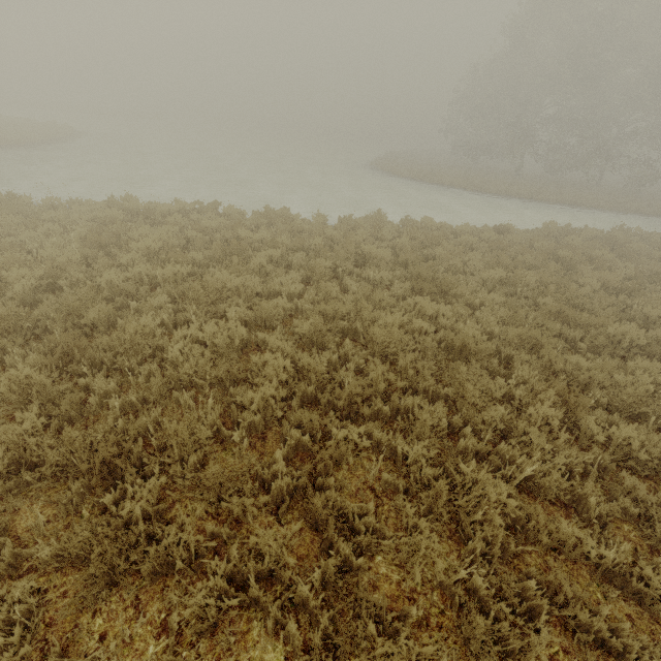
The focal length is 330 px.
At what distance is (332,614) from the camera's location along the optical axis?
262cm

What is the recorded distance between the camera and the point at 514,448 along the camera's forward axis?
159 inches

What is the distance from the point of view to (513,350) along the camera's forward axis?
6285 millimetres

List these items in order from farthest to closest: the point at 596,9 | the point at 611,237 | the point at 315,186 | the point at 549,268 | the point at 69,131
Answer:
the point at 69,131
the point at 596,9
the point at 315,186
the point at 611,237
the point at 549,268

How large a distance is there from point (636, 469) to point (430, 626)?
3.61 meters

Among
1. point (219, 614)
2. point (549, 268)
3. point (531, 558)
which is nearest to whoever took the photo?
point (219, 614)

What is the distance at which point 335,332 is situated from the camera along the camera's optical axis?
6195 millimetres

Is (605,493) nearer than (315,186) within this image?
Yes

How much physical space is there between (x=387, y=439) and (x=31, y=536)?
12.0 feet

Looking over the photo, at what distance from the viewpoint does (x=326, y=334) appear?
19.5ft

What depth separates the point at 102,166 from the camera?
19.5 meters

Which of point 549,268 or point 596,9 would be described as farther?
point 596,9

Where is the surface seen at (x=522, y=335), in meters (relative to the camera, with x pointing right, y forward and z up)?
(3.62, 6.24, -0.09)

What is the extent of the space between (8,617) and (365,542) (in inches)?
109

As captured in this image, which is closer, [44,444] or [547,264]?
[44,444]

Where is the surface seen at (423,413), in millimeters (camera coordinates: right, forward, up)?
(1178, 4164, -1048)

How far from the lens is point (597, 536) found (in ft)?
11.0

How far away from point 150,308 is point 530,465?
6108mm

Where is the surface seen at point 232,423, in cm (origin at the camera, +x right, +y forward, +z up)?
(-126, 427, -121)

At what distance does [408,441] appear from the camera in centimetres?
409

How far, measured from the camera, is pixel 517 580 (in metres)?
3.19

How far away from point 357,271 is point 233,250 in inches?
126
